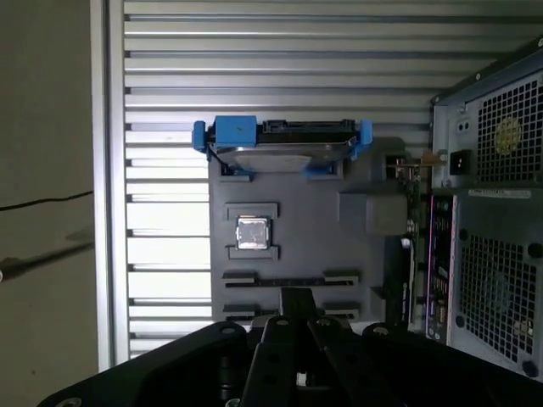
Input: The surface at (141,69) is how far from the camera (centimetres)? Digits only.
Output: 36.7
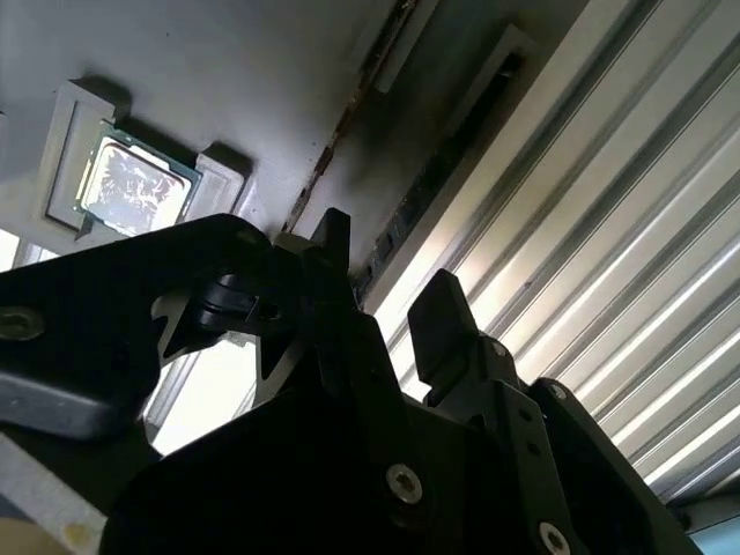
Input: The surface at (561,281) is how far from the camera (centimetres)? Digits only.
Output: 20.2
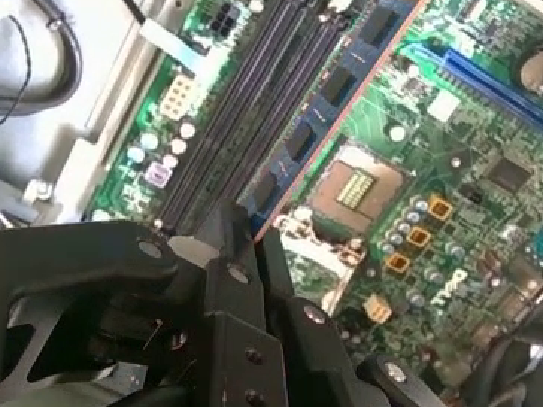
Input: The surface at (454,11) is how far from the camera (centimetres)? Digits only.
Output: 29.2
